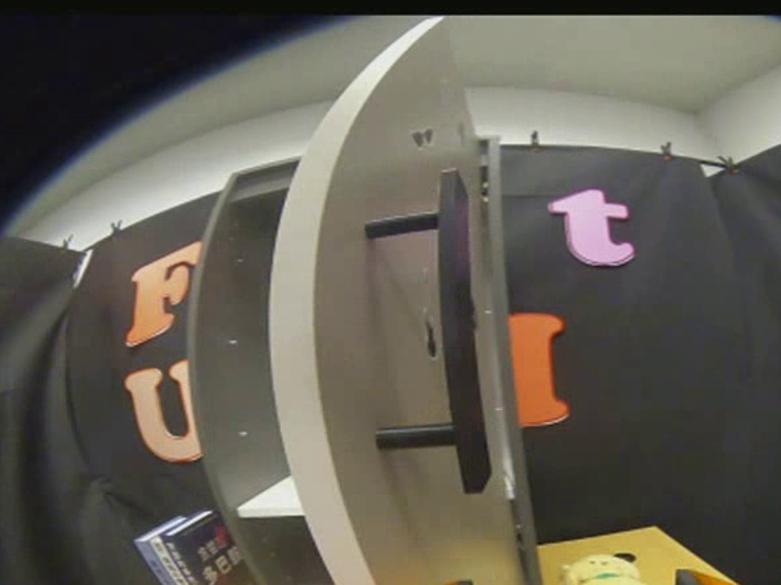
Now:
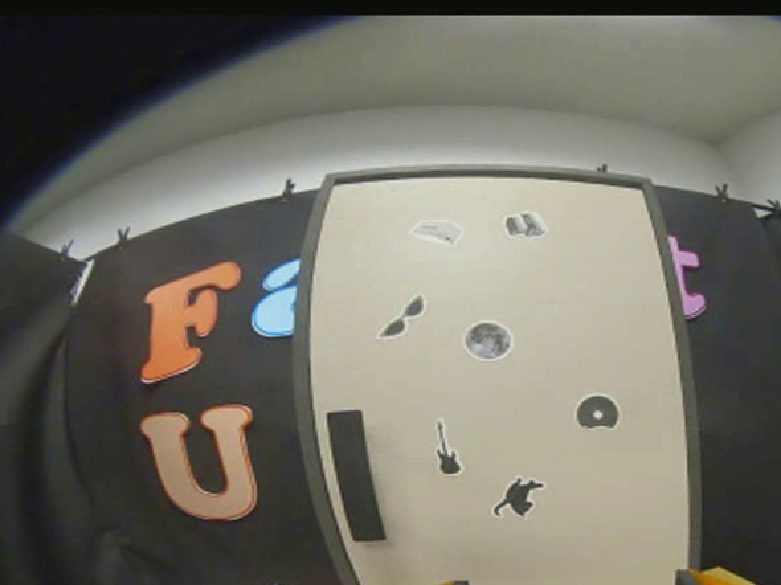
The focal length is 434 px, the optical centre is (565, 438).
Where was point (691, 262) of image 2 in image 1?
[619, 214]
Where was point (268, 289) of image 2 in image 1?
hidden
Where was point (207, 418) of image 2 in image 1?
[175, 371]
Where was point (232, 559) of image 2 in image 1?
[194, 498]
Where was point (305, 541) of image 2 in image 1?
hidden
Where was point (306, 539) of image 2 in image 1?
hidden
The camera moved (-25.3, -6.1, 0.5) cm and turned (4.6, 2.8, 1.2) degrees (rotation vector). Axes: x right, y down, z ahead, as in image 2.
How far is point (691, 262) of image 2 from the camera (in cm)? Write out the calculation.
Match in image 1: (619, 214)
Lens distortion: too large to triangulate
Depth: about 105.7 cm
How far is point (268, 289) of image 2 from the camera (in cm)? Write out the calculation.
Match in image 1: hidden, so can't triangulate
Depth: about 78.1 cm
